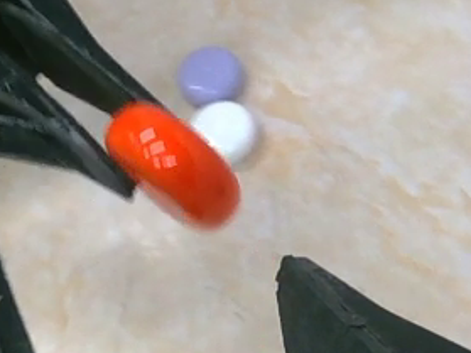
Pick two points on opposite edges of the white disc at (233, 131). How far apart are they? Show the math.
True size: about 4.6 cm
Opposite edges: (207, 105), (252, 150)
Apparent size = sqrt((252 - 207)^2 + (150 - 105)^2) = 64 px
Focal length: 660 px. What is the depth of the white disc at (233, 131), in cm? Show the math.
Depth = focal length * true size / apparent size = 660 * 4.6 / 64 = 47.4 cm
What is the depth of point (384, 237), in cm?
43.2
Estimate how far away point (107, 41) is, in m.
0.563
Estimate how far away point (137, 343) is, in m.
0.443
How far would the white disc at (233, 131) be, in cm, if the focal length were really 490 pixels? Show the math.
Depth = focal length * true size / apparent size = 490 * 4.6 / 64 = 35.2 cm
